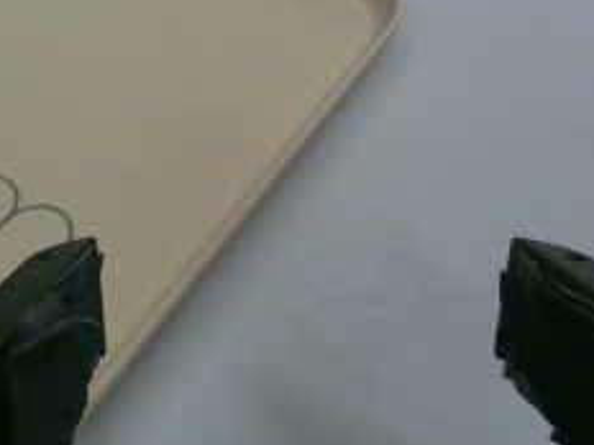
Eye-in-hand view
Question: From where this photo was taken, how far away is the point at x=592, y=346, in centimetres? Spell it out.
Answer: eight centimetres

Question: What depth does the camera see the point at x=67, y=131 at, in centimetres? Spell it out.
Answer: eighteen centimetres

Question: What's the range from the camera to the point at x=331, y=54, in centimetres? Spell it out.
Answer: twenty-two centimetres

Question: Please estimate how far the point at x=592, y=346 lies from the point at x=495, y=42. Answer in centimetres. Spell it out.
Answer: nineteen centimetres

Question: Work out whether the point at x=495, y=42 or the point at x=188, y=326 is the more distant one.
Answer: the point at x=495, y=42

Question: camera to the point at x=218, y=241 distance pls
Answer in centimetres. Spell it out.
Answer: sixteen centimetres

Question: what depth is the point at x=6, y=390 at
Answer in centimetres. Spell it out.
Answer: six centimetres

